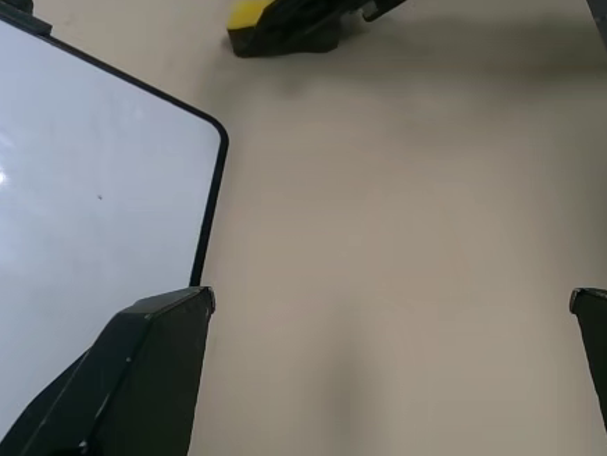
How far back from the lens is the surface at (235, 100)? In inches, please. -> 12.6 inches
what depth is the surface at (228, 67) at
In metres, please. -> 0.339 metres
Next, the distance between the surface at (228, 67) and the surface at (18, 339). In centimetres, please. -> 21.0 centimetres
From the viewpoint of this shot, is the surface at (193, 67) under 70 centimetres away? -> Yep
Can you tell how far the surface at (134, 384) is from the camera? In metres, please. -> 0.068 metres
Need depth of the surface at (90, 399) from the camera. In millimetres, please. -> 63 millimetres
